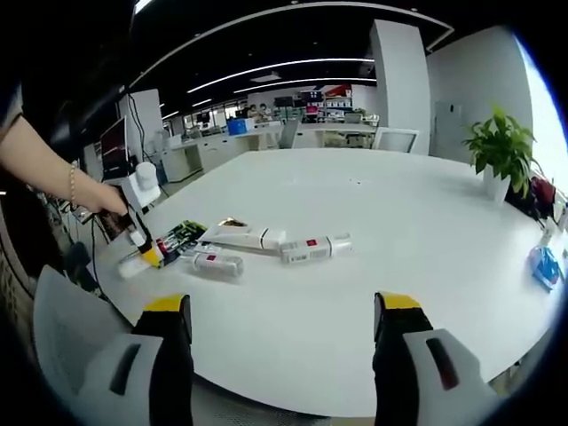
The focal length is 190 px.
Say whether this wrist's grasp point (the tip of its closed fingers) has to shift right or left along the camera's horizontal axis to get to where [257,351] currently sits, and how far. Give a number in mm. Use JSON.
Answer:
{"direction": "left", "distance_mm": 40}

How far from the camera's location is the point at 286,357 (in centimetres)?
16.7

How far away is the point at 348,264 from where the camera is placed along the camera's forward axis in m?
0.28

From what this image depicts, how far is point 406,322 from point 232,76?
5635 mm

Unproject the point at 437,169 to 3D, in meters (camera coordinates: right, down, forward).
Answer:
(0.733, -0.203, 0.637)

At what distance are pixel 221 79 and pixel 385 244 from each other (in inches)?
218.05

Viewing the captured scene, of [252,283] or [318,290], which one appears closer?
[318,290]

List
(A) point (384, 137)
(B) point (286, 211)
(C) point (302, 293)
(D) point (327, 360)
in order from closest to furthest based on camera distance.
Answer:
(D) point (327, 360), (C) point (302, 293), (B) point (286, 211), (A) point (384, 137)

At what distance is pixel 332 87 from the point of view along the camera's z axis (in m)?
4.79

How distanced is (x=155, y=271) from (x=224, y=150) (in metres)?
2.62

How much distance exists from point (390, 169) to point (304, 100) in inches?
177.81

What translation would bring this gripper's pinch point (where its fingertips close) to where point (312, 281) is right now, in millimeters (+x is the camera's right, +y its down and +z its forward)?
(34, 48, 137)

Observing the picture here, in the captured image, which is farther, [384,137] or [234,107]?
[234,107]

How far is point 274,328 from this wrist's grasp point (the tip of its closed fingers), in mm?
120

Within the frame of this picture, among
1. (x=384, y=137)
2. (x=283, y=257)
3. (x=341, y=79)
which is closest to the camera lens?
(x=283, y=257)

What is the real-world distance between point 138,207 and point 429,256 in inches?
20.81

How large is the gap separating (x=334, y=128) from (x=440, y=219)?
2320 mm

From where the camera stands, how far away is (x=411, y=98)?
5.546 feet

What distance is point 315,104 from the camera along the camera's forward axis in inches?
165.46

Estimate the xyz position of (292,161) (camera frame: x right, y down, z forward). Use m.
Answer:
(0.049, -0.251, 0.881)

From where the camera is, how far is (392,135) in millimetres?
958

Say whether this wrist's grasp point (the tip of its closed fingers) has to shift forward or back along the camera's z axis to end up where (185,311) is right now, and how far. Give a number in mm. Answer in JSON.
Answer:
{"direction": "back", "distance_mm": 43}

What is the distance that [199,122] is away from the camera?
4883mm

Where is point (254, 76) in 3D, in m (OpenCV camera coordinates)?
(-0.831, -4.034, 4.423)

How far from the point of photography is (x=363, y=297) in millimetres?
224

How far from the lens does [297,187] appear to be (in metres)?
0.58

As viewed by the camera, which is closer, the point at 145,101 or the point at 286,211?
the point at 286,211
